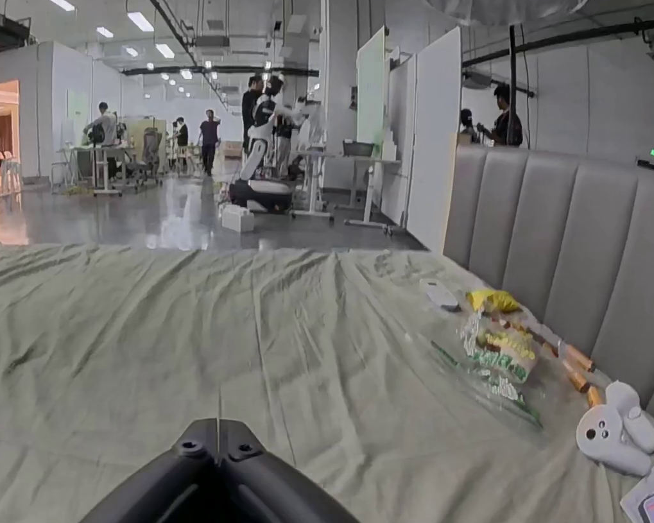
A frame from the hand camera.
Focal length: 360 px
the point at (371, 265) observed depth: 99.2 centimetres
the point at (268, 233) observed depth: 327.6 centimetres
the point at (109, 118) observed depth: 509.3 centimetres
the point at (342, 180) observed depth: 549.2 centimetres
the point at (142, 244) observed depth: 274.9 centimetres
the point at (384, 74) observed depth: 365.3 centimetres
